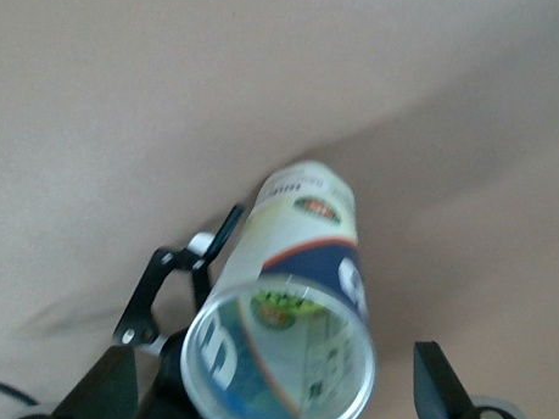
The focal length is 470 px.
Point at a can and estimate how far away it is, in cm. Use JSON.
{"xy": [281, 390], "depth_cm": 23.1}
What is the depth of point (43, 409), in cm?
44.3
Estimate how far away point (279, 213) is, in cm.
26.4
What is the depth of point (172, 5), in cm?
34.4
